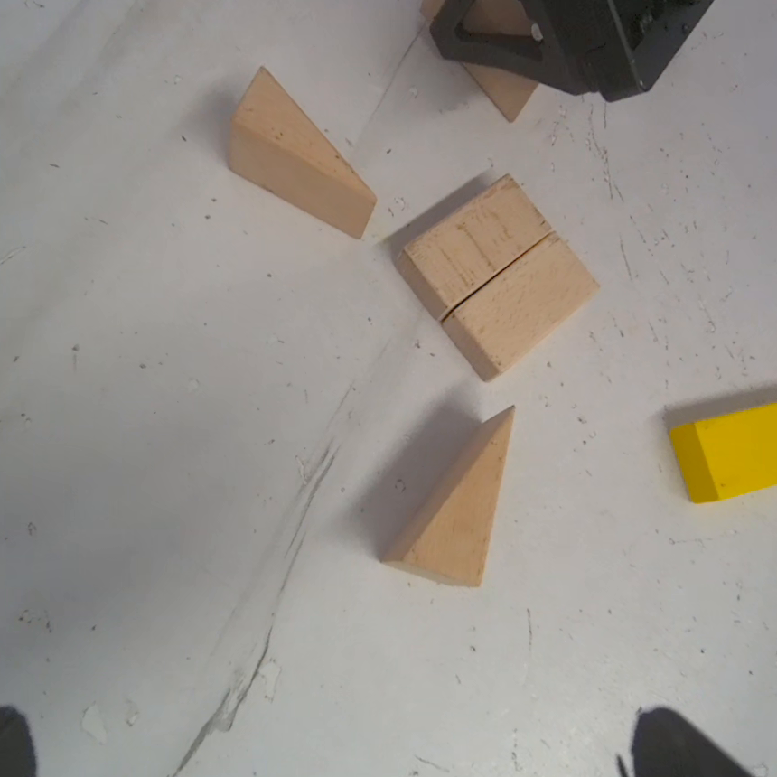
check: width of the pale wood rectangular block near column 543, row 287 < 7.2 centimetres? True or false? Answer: true
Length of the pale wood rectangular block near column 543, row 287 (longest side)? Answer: about 6.1 centimetres
